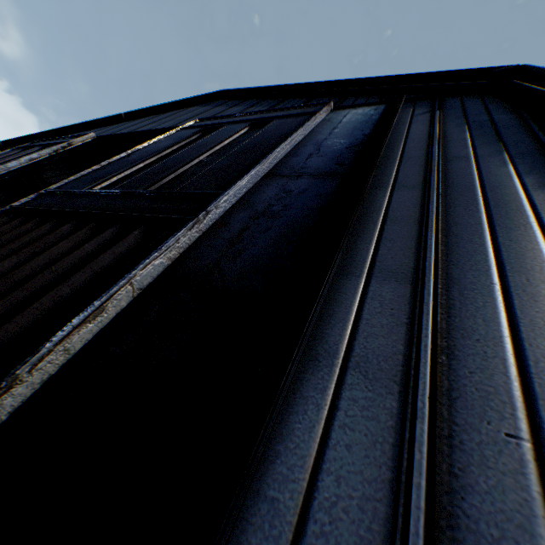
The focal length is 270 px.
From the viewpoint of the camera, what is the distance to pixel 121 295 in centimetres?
249

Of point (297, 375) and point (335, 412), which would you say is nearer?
point (335, 412)

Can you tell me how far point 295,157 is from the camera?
4918 mm

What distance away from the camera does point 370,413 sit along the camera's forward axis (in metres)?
1.49

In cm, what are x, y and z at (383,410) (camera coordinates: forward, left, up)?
(149, -61, -75)

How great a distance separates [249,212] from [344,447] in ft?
9.33

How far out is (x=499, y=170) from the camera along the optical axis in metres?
3.26

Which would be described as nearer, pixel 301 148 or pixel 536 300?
pixel 536 300

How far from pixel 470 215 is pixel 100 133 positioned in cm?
1568

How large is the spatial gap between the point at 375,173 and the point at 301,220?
152 cm

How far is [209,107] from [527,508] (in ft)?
49.7

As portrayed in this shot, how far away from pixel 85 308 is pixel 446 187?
13.1 feet

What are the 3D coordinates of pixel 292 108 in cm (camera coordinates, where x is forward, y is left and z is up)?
(777, -57, 467)

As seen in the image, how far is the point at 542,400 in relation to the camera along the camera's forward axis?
4.54 feet

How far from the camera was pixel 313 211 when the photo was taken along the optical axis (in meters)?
3.28

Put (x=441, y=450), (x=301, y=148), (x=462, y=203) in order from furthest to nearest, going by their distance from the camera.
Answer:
(x=301, y=148)
(x=462, y=203)
(x=441, y=450)

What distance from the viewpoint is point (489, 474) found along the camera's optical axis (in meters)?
1.21

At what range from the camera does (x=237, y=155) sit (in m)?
5.19

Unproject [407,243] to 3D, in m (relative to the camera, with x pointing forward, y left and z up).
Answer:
(2.54, -1.26, 0.27)

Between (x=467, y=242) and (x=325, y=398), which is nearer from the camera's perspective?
(x=325, y=398)

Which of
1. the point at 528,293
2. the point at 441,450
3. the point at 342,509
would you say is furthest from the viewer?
the point at 528,293

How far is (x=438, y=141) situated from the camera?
4320 mm

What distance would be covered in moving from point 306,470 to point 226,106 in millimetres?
13707
